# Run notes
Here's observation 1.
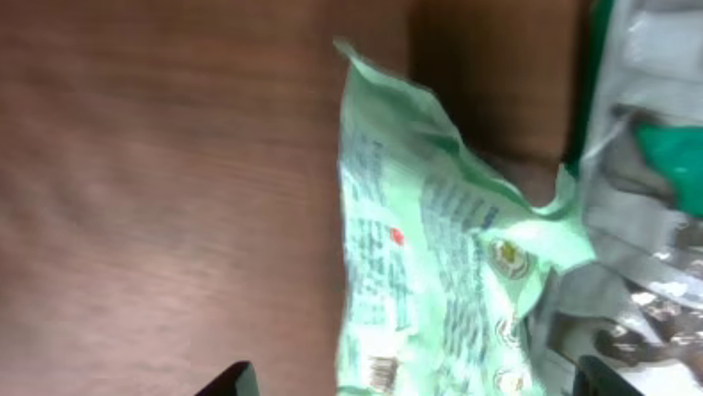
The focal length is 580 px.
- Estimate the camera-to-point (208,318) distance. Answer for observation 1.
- The camera is 0.231 m from point (208,318).
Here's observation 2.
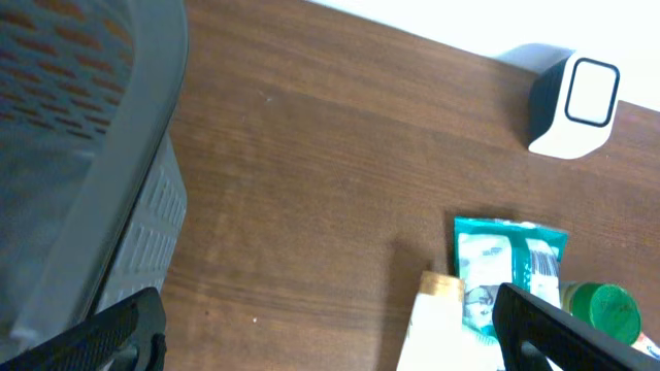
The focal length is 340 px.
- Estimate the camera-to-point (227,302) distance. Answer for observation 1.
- Maybe 0.225 m.
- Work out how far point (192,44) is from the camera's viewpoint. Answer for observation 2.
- That's 0.431 m.
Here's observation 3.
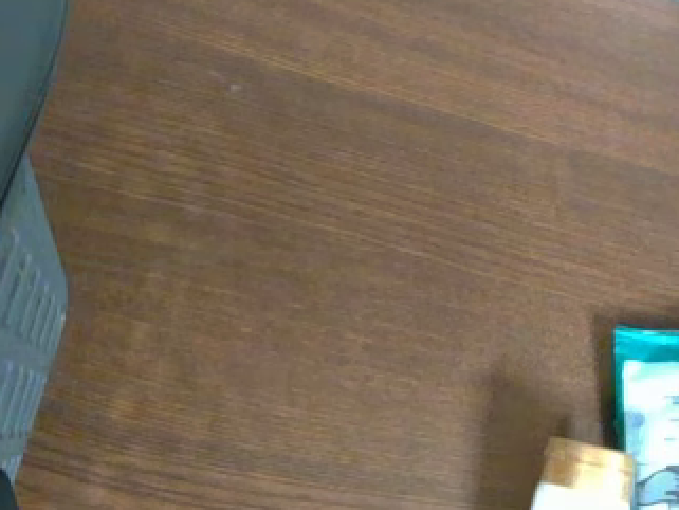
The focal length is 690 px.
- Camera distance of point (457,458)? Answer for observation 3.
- About 0.402 m.
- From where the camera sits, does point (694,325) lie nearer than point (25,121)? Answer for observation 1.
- yep
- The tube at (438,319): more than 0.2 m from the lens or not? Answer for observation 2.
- yep
